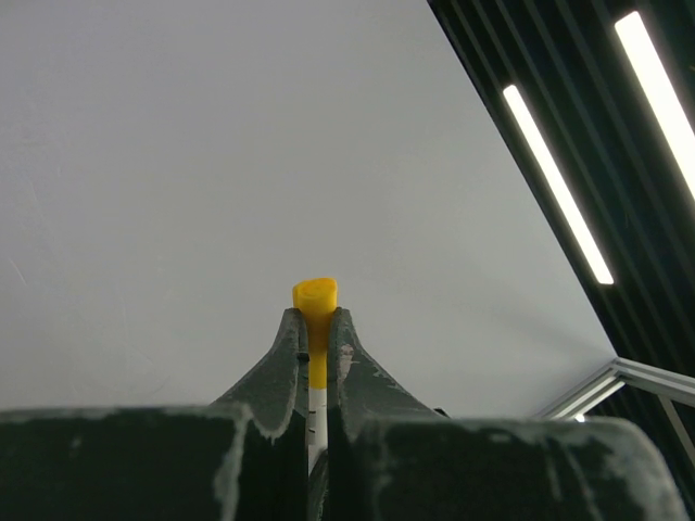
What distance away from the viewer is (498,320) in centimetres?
80.1

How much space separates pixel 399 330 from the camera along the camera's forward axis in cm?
76.5

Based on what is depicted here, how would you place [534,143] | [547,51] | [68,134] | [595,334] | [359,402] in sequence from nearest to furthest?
[359,402]
[68,134]
[595,334]
[547,51]
[534,143]

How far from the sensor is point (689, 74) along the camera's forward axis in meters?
1.651

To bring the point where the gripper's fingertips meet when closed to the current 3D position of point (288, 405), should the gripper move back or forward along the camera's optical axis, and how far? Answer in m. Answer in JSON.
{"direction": "back", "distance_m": 0.072}

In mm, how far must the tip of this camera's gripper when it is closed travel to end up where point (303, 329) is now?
25

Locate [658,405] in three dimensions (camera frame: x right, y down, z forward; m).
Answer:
(1.795, 0.839, 2.765)

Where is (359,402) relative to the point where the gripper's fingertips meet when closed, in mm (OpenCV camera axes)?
(11, 5, -71)

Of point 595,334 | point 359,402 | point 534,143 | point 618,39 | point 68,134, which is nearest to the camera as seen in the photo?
point 359,402

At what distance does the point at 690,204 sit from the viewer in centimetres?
186.2

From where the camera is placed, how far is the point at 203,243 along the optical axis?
0.700m

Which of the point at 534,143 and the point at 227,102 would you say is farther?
the point at 534,143

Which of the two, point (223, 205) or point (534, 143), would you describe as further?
point (534, 143)

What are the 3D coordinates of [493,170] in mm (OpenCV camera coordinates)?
(242, -149, 790)

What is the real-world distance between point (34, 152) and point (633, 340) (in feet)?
8.941

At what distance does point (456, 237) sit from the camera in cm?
78.0

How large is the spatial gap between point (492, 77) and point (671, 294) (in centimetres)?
136.6

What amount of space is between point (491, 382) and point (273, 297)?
39.6 cm

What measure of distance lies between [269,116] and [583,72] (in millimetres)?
1892

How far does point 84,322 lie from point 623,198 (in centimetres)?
220.5

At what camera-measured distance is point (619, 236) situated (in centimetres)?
226.1

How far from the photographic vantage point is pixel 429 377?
30.68 inches

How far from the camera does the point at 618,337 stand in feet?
8.384

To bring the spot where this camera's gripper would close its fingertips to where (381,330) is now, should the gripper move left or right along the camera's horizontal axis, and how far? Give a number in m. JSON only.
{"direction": "right", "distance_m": 0.063}

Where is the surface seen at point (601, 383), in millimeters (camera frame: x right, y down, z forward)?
(442, 216, 834)

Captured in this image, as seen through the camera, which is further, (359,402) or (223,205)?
(223,205)

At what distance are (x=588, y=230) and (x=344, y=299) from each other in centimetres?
206.0
